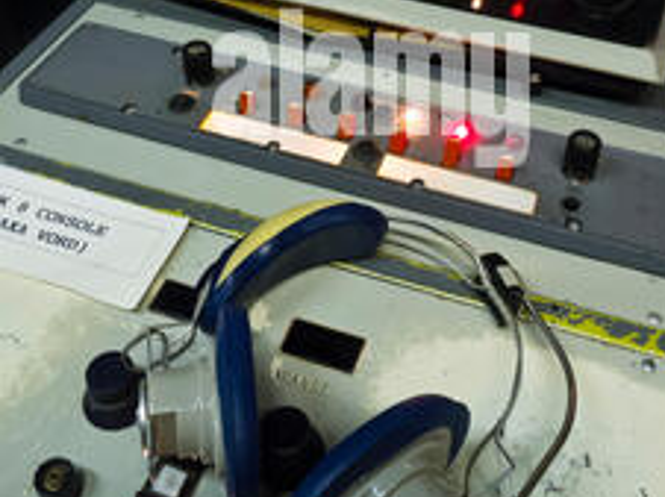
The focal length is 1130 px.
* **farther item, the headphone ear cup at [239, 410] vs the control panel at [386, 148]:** The control panel
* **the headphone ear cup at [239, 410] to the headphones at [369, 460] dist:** 6 centimetres
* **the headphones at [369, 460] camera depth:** 49 centimetres
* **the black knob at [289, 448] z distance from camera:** 54 centimetres
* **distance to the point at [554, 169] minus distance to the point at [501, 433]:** 15 centimetres
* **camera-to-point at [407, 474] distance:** 50 centimetres
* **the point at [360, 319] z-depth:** 64 centimetres
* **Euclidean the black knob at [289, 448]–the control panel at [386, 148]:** 25 centimetres
